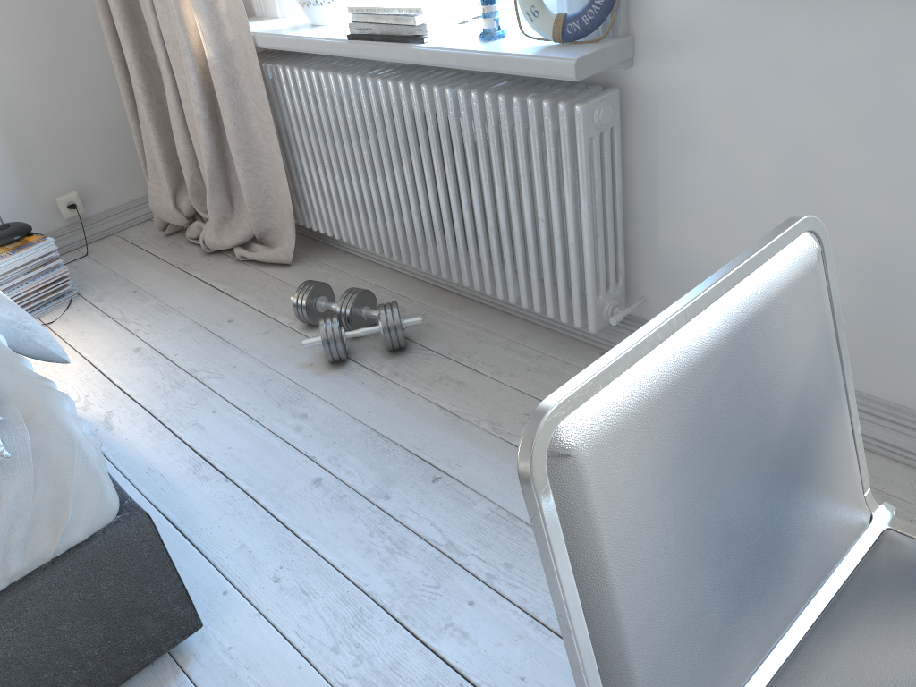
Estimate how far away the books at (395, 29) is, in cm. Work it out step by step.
Edge pixels: (351, 16), (482, 17)
Physical size: about 32.2 cm
Size in pixels = sqrt((482 - 351)^2 + (17 - 16)^2) = 131 px
Focal length: about 790 px
Distance = focal length * physical size / size in pixels = 790 * 32.2 / 131 = 194.2 cm
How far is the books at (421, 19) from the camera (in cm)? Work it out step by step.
Edge pixels: (351, 17), (481, 17)
Physical size: about 32.3 cm
Size in pixels = 481 - 351 = 130 px
Distance = focal length * physical size / size in pixels = 790 * 32.3 / 130 = 196.3 cm
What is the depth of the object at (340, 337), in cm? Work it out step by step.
Edge pixels: (302, 345), (422, 320)
Physical size: about 33.1 cm
Size in pixels = sqrt((422 - 302)^2 + (345 - 320)^2) = 123 px
Distance = focal length * physical size / size in pixels = 790 * 33.1 / 123 = 212.6 cm
